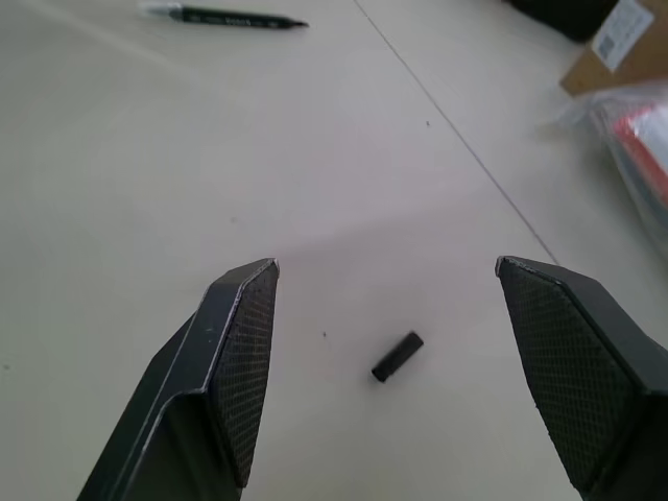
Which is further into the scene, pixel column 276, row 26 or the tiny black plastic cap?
Pixel column 276, row 26.
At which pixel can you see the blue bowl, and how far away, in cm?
Not in this picture.
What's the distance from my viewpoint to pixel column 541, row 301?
8.0 cm.
